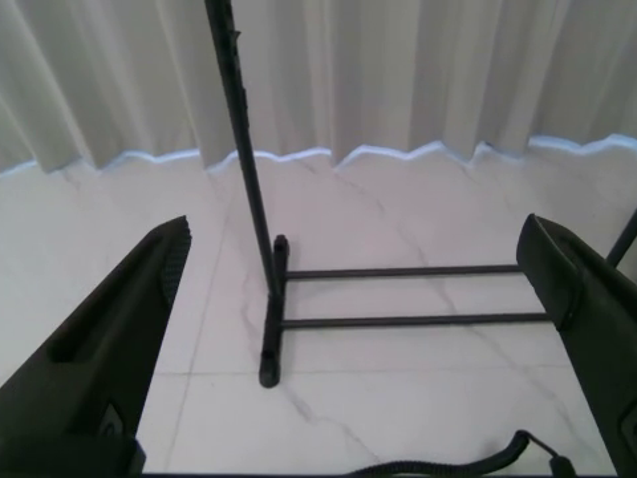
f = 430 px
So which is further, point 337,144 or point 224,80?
Point 337,144, it's more distant.
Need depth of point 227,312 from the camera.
That's 100 centimetres.
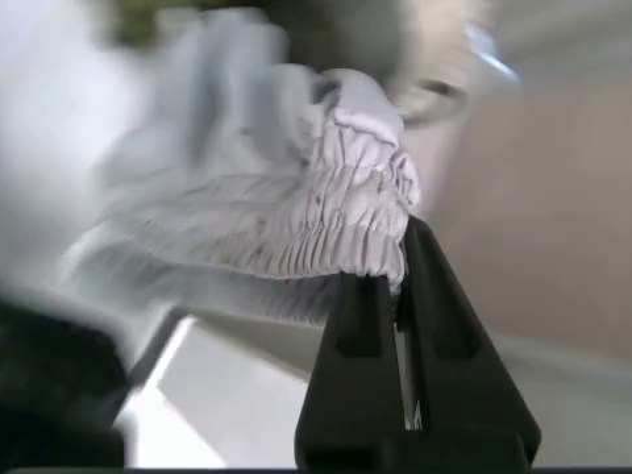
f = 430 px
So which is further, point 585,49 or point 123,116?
Point 585,49, it's more distant.
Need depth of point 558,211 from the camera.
That's 98 centimetres.
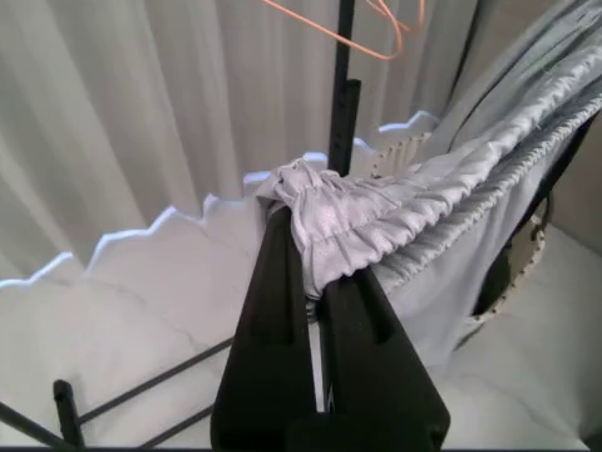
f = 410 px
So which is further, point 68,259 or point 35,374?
Point 68,259, it's more distant.
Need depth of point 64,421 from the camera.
That's 95 centimetres.
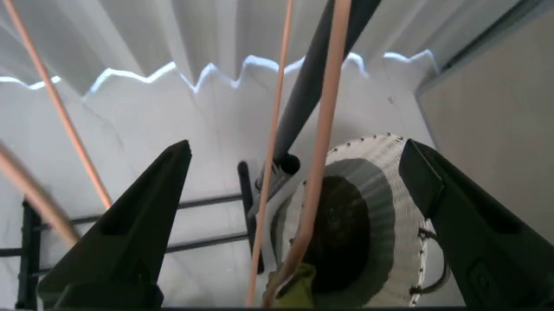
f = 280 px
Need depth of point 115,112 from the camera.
That's 107 centimetres.
